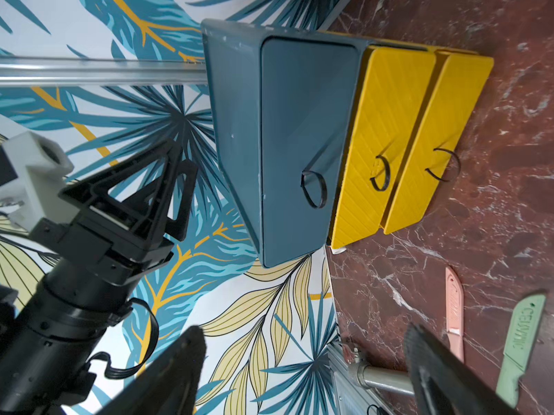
What translation, sideways and vertical only, points the jaws at the yellow drawer at (398, 74)? I need it in centimetres. Answer in JSON. Use signs: + is right and down. -> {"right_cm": 7.2, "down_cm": -9.1}
Along the approach direction, how far is the yellow drawer at (398, 74) past the fingertips? I need it in centimetres. Answer in JSON. -> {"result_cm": 14.3}
What's the spacing between the jaw tips and the green knife at (527, 313)? I need it in centimetres. Answer in JSON. -> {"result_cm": 26.4}
